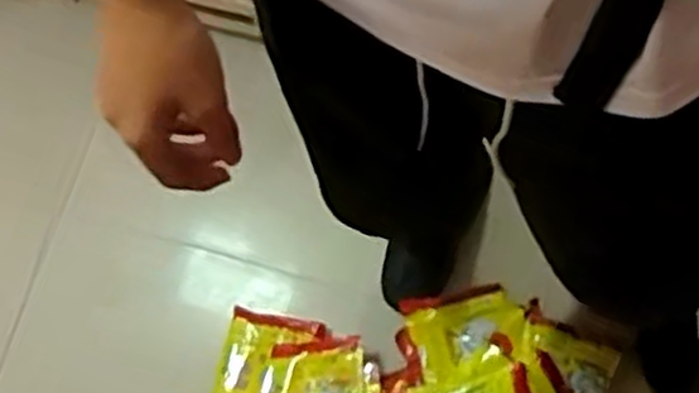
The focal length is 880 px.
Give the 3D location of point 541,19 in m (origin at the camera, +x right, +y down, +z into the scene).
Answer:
(0.105, -0.097, 0.474)

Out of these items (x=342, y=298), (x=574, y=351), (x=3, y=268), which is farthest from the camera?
(x=3, y=268)

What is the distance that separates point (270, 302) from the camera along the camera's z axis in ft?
4.729

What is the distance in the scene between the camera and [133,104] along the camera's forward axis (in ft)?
1.679

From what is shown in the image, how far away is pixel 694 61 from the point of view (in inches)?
19.15

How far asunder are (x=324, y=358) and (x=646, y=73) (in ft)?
3.072

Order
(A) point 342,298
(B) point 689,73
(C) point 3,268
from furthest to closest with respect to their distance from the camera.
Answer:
1. (C) point 3,268
2. (A) point 342,298
3. (B) point 689,73

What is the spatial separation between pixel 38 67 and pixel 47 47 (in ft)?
0.139

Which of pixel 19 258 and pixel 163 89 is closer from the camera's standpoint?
pixel 163 89

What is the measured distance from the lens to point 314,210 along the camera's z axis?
1.500 m

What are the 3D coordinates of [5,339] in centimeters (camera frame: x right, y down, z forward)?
(-58.4, 24.4, 155.5)

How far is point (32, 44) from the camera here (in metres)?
1.733

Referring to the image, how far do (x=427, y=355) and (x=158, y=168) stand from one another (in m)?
0.830

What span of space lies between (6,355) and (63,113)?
47.9 cm

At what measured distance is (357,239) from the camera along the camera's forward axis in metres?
1.459

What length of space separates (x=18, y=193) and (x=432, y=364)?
2.877 feet

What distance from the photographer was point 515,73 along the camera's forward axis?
52.8cm

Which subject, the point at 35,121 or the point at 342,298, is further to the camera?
the point at 35,121

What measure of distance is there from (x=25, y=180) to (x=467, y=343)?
2.980 feet

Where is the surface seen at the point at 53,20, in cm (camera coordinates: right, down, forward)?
(-56.6, -33.7, 174.8)

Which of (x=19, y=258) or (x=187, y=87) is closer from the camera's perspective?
(x=187, y=87)

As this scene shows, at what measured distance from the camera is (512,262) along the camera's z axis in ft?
4.571

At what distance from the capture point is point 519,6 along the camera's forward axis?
0.472m
